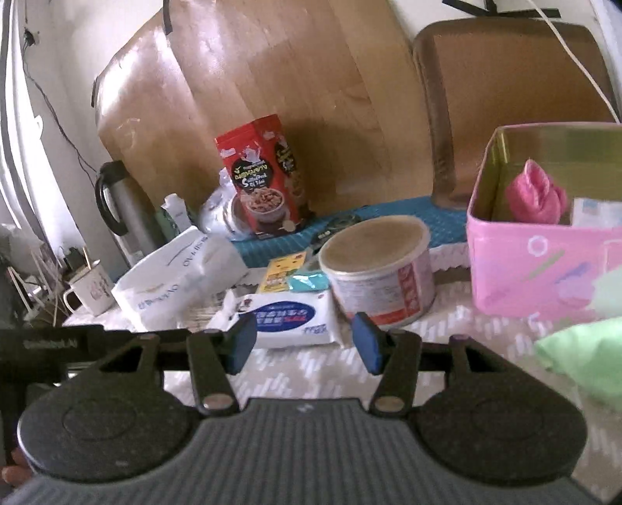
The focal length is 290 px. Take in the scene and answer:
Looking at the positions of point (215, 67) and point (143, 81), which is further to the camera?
point (143, 81)

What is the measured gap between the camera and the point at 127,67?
1.630 feet

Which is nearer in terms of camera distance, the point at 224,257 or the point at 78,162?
the point at 224,257

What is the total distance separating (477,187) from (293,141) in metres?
0.37

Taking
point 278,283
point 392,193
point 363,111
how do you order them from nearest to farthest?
point 278,283, point 363,111, point 392,193

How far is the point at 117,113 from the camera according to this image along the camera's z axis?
0.57 m

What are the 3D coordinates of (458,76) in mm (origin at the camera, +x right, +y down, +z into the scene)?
(228, -254, 326)

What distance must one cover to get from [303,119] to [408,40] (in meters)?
0.23

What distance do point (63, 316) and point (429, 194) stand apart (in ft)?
3.08

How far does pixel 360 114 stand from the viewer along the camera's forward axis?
429 mm

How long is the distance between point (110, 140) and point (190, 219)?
37.4 cm

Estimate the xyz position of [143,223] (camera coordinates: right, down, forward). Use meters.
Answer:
(-0.358, -0.057, 0.579)

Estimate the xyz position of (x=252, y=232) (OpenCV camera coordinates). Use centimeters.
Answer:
(-8.9, -2.8, 49.9)

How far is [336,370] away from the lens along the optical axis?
0.18 metres

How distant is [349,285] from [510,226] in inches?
4.34

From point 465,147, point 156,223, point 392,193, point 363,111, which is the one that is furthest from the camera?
point 156,223

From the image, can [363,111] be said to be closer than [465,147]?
No

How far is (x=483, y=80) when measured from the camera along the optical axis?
310 mm

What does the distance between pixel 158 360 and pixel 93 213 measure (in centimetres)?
88.4

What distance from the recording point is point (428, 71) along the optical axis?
13.58 inches

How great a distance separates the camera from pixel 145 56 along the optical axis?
474mm

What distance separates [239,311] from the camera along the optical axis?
24.4cm

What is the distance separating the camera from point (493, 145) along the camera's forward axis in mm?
284
